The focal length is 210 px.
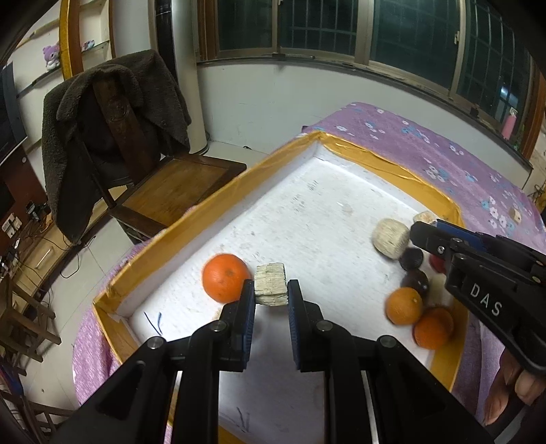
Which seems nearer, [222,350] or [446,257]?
[222,350]

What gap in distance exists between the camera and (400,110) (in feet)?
2.962

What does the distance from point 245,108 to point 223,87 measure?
27.6 centimetres

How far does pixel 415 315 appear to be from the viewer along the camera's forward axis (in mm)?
118

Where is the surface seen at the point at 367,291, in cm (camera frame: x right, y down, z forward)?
(7.8, 4.9, 15.3)

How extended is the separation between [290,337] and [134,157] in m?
0.787

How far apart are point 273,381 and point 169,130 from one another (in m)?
0.881

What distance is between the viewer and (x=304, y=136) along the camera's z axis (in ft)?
0.750

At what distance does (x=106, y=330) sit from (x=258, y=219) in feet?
0.503

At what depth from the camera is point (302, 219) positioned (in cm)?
19.7

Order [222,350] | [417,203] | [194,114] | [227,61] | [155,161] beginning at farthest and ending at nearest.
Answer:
[194,114] → [227,61] → [155,161] → [417,203] → [222,350]

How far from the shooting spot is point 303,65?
3.314 ft

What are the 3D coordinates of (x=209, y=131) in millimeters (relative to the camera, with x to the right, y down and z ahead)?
(-591, -953, 1801)

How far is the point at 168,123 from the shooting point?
68.8cm

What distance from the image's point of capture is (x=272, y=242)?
179 mm

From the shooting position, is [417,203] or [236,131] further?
[236,131]

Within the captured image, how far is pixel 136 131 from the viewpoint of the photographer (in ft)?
1.902

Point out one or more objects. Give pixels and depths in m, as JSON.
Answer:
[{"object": "yellow-rimmed tray", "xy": [239, 181], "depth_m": 0.170}, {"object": "single orange", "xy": [225, 282], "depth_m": 0.126}, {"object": "dark coat", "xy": [153, 82], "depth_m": 0.541}]
